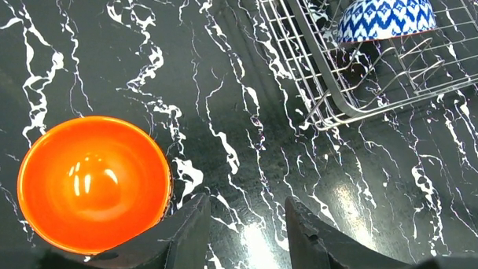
> fingers to the blue-and-white zigzag-patterned ceramic bowl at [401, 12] how far
Report lengths in centimeters. Reply in plain English.
The blue-and-white zigzag-patterned ceramic bowl lies roughly 30.3 cm from the fingertips.
> Could you estimate how far the dish rack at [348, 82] is from the fingertips of the gripper (centimeters)? Reply in plain English.
Distance from the fingertips to the dish rack: 34.5 cm.
